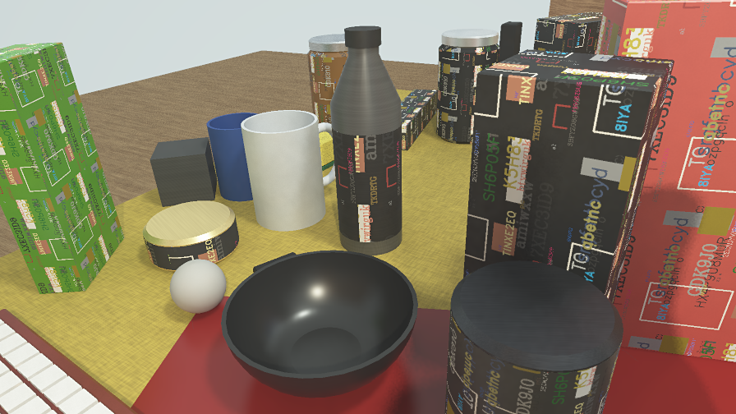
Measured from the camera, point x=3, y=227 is 220.8 cm away.
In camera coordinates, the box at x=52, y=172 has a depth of 38.6 cm.
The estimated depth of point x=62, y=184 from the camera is 39.8 cm.
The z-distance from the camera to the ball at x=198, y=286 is 36.5 cm.
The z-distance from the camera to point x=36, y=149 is 36.8 cm.
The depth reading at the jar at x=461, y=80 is 66.4 cm.
